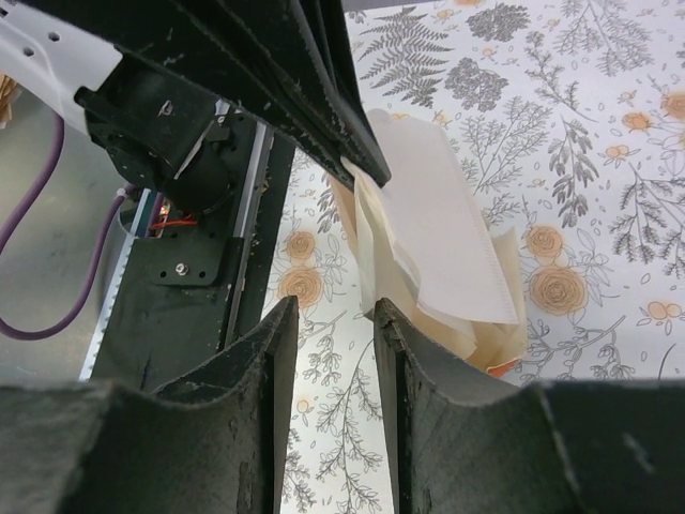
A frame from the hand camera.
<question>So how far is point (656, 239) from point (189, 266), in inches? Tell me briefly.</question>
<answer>From point (656, 239) to point (189, 266) it is 14.9 in.</answer>
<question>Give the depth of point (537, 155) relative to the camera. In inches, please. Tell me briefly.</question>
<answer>Along the camera's viewing axis, point (537, 155) is 14.3 in out.</answer>
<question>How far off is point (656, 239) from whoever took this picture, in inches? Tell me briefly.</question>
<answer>In camera coordinates, point (656, 239) has a depth of 12.2 in.</answer>
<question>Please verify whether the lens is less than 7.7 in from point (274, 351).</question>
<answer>Yes</answer>
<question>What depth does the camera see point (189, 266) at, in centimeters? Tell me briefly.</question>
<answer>The depth of point (189, 266) is 37.7 cm.</answer>
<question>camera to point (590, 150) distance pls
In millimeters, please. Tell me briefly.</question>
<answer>The z-distance from the camera to point (590, 150) is 354 mm.</answer>
